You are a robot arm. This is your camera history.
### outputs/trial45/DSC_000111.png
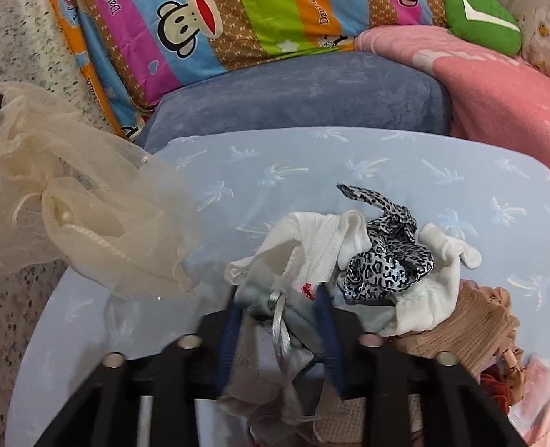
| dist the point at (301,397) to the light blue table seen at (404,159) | 26.0 centimeters. |
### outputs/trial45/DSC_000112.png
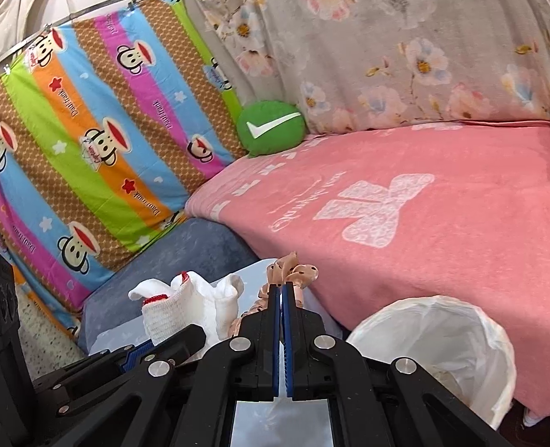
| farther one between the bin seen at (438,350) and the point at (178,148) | The point at (178,148). |
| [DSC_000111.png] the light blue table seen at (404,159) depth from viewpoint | 26.3 centimeters. |
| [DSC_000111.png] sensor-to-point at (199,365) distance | 6.6 centimeters. |
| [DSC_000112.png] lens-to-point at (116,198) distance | 95.8 centimeters. |
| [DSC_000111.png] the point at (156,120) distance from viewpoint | 56.9 centimeters. |
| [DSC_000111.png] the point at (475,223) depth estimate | 18.7 centimeters. |
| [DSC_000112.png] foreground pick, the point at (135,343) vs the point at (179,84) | The point at (135,343). |
